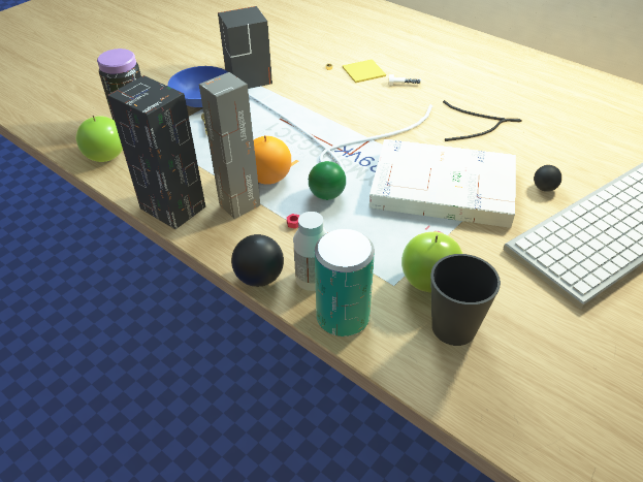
Q: In this picture, how far from the camera is the ball at (257, 260)?
(1) 74.6 cm (2) 128.3 cm (3) 43.3 cm
A: (1)
Q: How far into the scene is the box at (246, 45), counting from the camera?
(1) 342.0 cm (2) 608.4 cm (3) 108.1 cm (4) 192.3 cm
A: (3)
Q: Could you estimate how far the tile at (363, 70) is from the camera?
(1) 117.5 cm (2) 202.9 cm
A: (1)
Q: Could you estimate how far the surface at (520, 136) is from the camera?
(1) 55.5 cm (2) 102.3 cm
A: (2)
